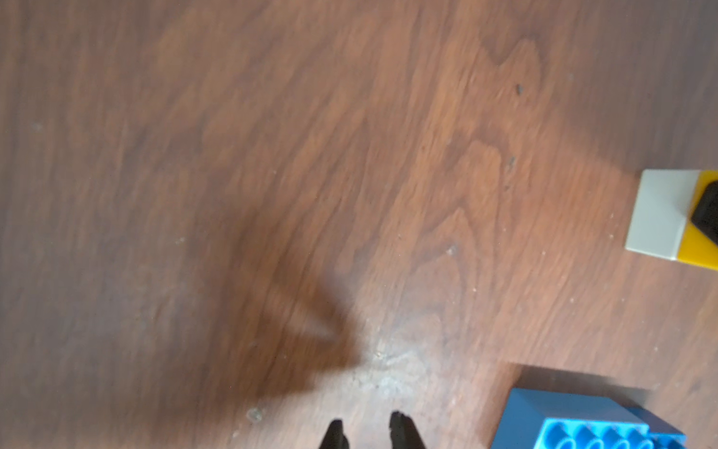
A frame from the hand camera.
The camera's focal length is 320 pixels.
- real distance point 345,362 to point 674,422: 20.2 cm
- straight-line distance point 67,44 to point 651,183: 18.9 cm
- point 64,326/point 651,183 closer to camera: point 64,326
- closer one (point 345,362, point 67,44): point 67,44
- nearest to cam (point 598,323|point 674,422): point 598,323
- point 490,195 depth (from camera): 11.0 cm
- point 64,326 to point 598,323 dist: 18.8 cm
